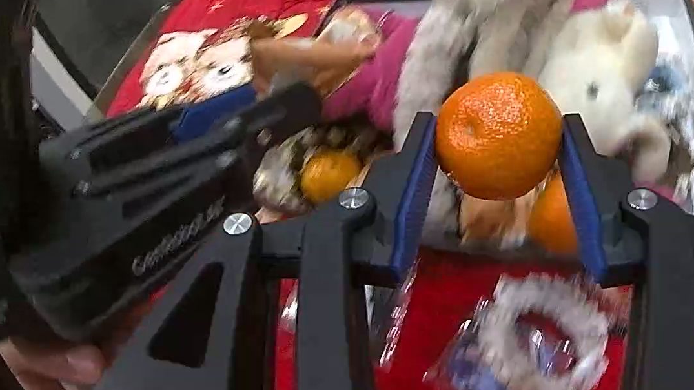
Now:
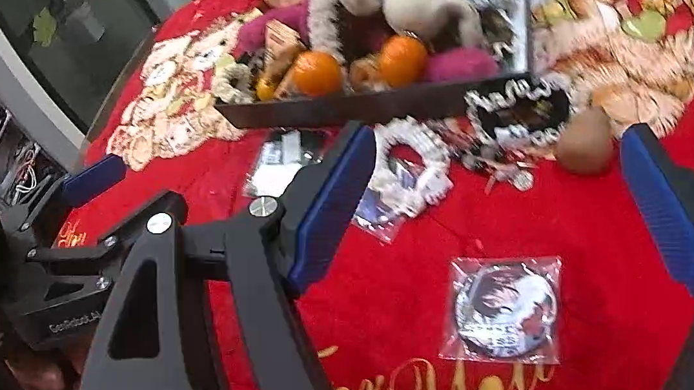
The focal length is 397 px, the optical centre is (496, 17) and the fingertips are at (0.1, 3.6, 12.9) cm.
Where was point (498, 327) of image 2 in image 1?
out of view
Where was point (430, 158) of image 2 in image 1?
[586, 345]
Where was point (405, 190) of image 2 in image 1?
[549, 381]
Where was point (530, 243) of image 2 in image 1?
out of view
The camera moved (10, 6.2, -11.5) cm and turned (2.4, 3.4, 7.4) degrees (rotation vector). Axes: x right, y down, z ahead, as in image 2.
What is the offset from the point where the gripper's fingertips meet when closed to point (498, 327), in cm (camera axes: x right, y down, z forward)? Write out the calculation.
In image 1: out of view, so can't triangulate
Depth ≈ 16.1 cm
Right of the camera ≈ 0.1 cm
Down from the camera ≈ 16.2 cm
From the fingertips = (right, down, depth) - fingertips = (0.1, 16.2, 16.1) - (0.1, 3.6, 12.9) = (0.0, 12.6, 3.2) cm
Between the fingers? no
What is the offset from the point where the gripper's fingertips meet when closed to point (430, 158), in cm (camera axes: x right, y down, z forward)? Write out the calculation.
In image 1: (586, 345)
Lens distortion: too large to triangulate
Depth ≈ 25.4 cm
Right of the camera ≈ -4.5 cm
Down from the camera ≈ 9.5 cm
From the fingertips = (right, down, depth) - fingertips = (-4.5, 9.5, 25.4) - (0.1, 3.6, 12.9) = (-4.6, 5.9, 12.5) cm
Between the fingers? no
